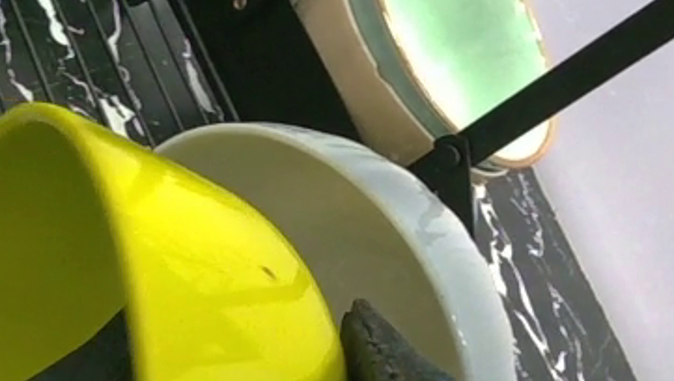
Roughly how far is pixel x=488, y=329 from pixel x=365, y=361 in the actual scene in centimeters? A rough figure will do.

Just about 7cm.

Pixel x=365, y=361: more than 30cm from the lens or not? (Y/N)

N

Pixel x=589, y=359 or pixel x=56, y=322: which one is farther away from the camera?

Pixel x=589, y=359, by depth.

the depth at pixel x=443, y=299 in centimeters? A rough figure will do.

17cm or so.

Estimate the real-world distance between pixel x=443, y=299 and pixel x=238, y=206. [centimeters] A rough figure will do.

I get 7cm.

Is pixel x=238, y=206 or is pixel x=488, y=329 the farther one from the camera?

Pixel x=488, y=329, it's more distant.

